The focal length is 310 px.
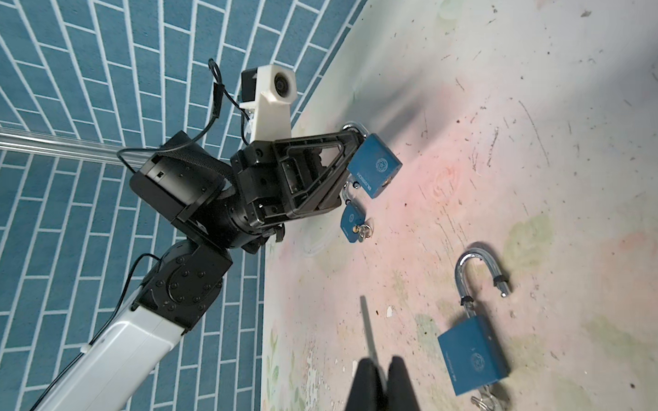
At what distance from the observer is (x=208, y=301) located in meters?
0.323

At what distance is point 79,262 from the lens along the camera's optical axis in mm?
772

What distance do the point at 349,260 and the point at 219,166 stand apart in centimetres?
19.9

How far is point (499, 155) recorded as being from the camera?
0.213m

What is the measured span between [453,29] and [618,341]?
0.838ft

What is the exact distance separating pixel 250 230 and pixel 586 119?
28.6cm

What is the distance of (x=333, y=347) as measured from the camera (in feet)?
1.438

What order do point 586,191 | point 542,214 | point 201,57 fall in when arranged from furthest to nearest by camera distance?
point 201,57
point 542,214
point 586,191

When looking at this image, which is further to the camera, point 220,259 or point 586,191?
point 220,259

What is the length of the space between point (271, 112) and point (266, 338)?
0.606 metres

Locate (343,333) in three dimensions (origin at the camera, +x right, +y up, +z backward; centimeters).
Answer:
(2.2, -15.8, -41.6)

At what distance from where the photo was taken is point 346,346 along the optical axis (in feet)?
1.322

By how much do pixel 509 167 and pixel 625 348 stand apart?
0.381ft

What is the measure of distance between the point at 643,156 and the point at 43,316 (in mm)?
955

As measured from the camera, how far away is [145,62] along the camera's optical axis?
0.587 meters

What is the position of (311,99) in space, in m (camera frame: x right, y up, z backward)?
(-0.030, 0.198, -0.631)

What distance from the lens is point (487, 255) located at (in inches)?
8.20

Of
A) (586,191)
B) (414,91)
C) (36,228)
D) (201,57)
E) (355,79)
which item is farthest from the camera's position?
(36,228)

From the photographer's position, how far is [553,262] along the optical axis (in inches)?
6.71

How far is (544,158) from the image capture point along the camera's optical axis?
181 mm

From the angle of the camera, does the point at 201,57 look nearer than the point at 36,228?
Yes

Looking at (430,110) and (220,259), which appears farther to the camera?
(220,259)

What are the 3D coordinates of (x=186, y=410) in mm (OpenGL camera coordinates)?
(-307, -423, -760)
